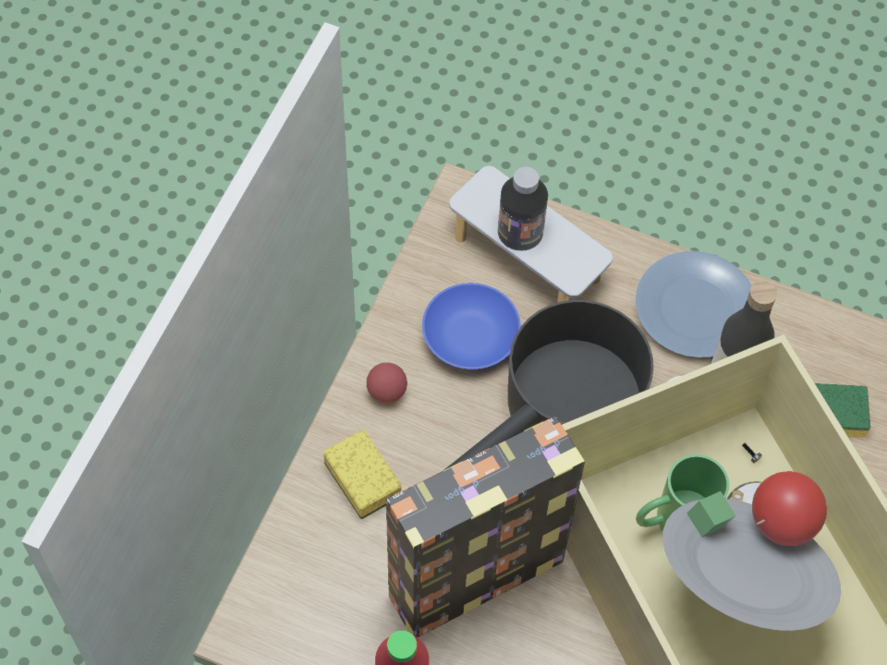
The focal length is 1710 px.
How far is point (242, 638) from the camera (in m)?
1.94
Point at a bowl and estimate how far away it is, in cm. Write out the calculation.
Pixel: (470, 325)
Opposite edges: (427, 307), (511, 342)
Size in pixels = √((511 − 427)² + (342 − 307)²) = 91 px
Real size ≈ 11.4 cm
Distance from the camera = focal length × real size ÷ size in pixels = 1710 × 11.4 ÷ 91 = 214.2 cm
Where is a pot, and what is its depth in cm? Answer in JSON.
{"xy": [570, 367], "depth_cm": 211.0}
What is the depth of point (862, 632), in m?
1.95
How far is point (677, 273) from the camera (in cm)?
217.3
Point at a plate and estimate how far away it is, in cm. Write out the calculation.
Pixel: (752, 572)
Opposite edges: (668, 519), (833, 613)
Size in pixels = √((833 − 668)² + (613 − 519)²) = 190 px
Real size ≈ 19.9 cm
Distance from the camera = focal length × real size ÷ size in pixels = 1710 × 19.9 ÷ 190 = 179.1 cm
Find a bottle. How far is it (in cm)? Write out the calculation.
Pixel: (522, 211)
Opposite edges: (499, 206), (545, 211)
Size in pixels = √((545 − 499)² + (211 − 206)²) = 46 px
Real size ≈ 5.5 cm
Distance from the camera = focal length × real size ÷ size in pixels = 1710 × 5.5 ÷ 46 = 204.5 cm
